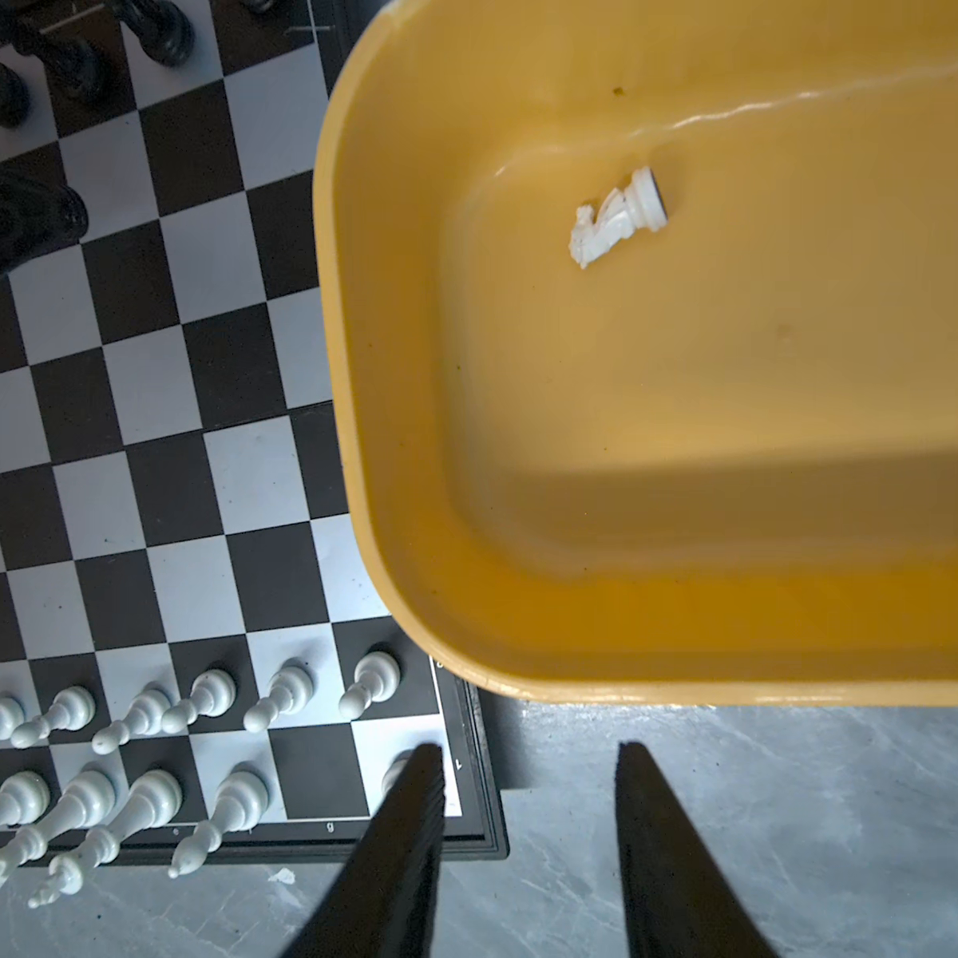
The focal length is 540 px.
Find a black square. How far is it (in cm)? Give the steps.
Pixel: (277, 573)
Opposite edges: (268, 528), (287, 627)
Size in pixels = √((287 - 268)² + (627 - 528)²) = 101 px
Physical size ≈ 3.5 cm
Distance from the camera = focal length · physical size / size in pixels = 540 · 3.5 / 101 = 18.7 cm
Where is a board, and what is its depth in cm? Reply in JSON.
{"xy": [69, 500], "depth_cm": 21.2}
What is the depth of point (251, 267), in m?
0.19
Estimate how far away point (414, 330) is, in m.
0.17
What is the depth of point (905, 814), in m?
0.18
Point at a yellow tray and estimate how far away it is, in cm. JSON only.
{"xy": [894, 441], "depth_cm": 16.7}
